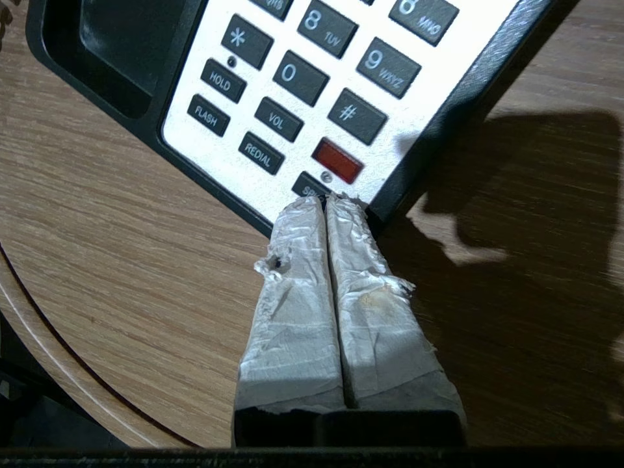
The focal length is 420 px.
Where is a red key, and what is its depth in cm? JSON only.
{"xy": [337, 160], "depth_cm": 11.7}
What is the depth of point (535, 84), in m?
0.125
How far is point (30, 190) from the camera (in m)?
0.206
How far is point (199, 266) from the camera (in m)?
0.182
